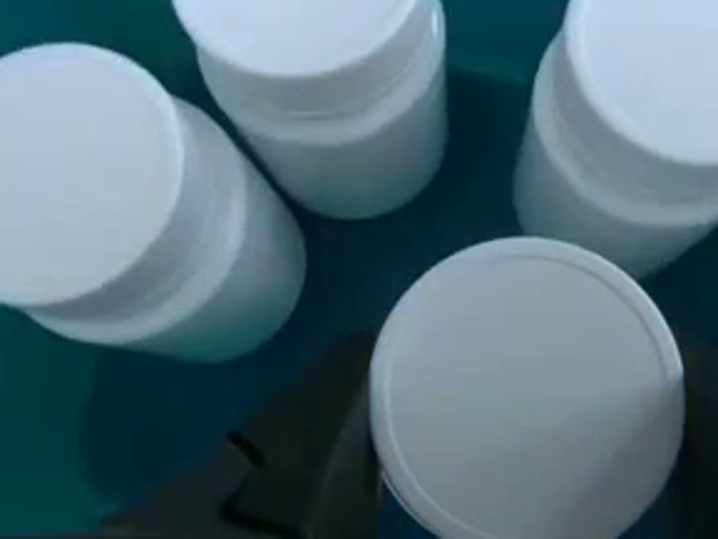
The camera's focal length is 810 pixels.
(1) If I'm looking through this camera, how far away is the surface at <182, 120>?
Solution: 4.3 inches
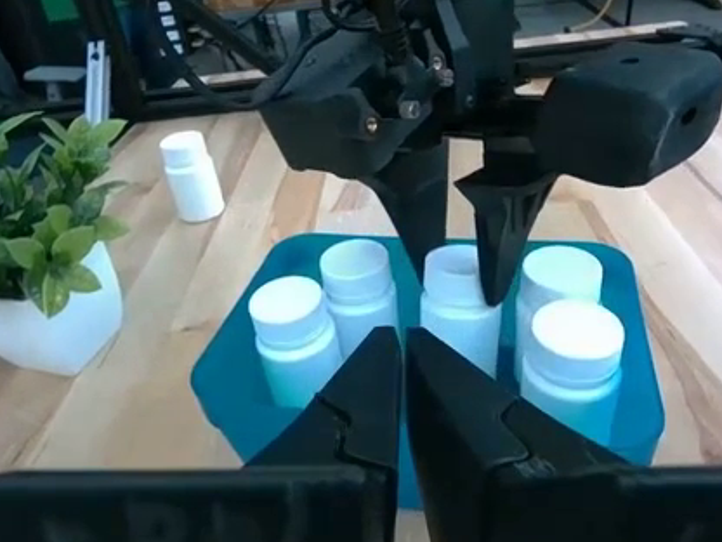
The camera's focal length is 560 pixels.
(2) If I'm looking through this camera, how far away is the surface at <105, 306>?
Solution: 14.1 inches
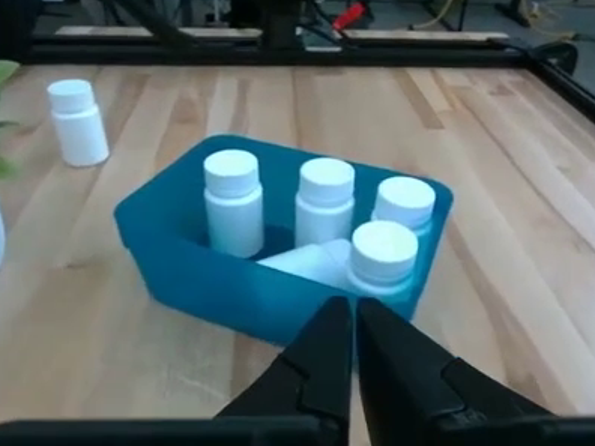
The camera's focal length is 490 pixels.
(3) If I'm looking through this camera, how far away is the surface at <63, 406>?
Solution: 10.4 inches
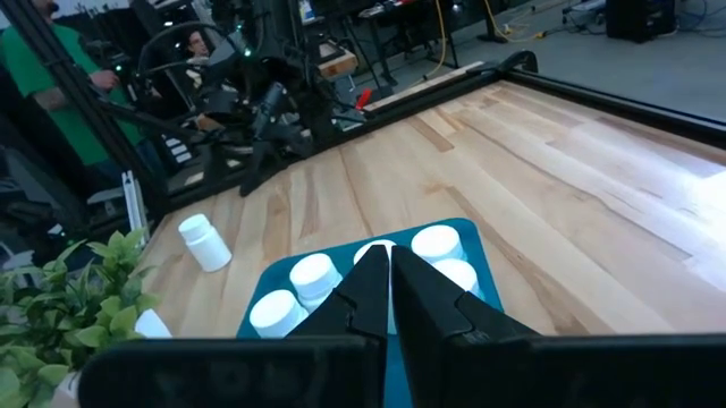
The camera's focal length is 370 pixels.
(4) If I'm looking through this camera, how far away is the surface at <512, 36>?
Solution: 157.4 inches
